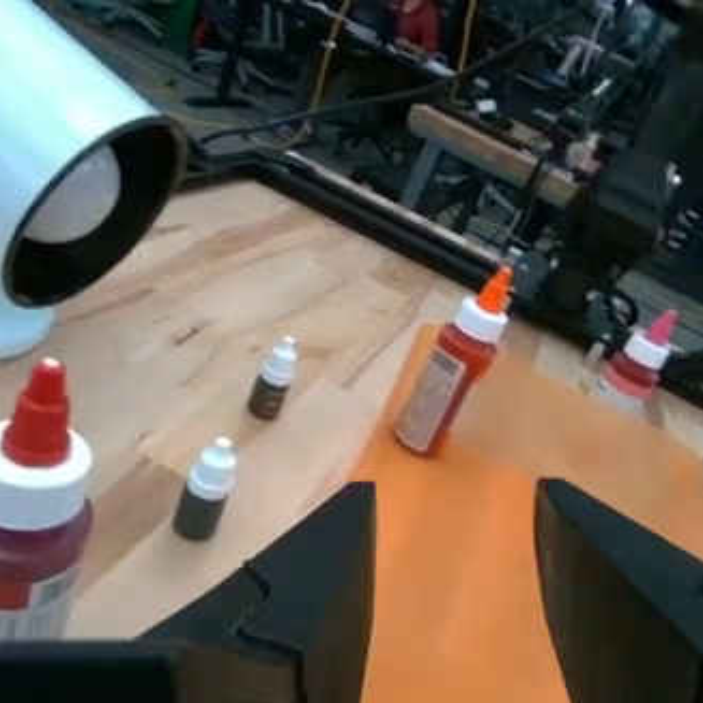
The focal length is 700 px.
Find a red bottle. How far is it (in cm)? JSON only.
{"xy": [18, 512], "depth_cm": 16.5}
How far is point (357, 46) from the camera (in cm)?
424.1
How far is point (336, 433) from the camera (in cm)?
41.3
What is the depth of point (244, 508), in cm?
32.9
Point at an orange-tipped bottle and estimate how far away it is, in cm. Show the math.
Pixel: (467, 342)
Edges: (409, 446), (510, 269)
Apparent size = √((510 − 409)² + (446 − 269)²) = 204 px
Actual size ≈ 12.0 cm
Depth = focal length × actual size ÷ apparent size = 700 × 12.0 ÷ 204 = 41.2 cm
